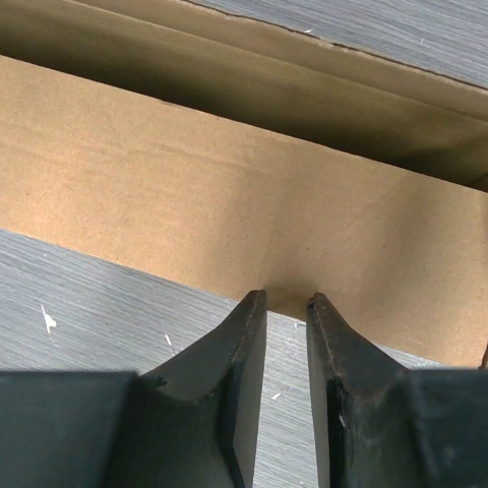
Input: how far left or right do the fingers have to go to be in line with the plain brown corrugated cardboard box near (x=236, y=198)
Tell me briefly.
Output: From here, 16 millimetres left.
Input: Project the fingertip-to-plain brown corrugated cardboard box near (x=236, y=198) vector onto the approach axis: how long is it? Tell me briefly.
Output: About 27 millimetres, forward only.
